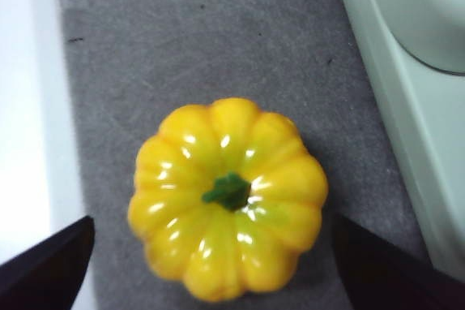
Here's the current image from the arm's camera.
From the jaws, how far left or right is the pumpkin? Answer in centimetres. Number only. Use signs: + is right.
0.5
For the pumpkin, give the up-or-down offset from the gripper's boresight in the wrist image. Answer in centimetres. Number only. Count down as positive.
-0.6
How far must the jaws travel forward to reach the level of the pumpkin? Answer in centimetres. Number only.
0.8
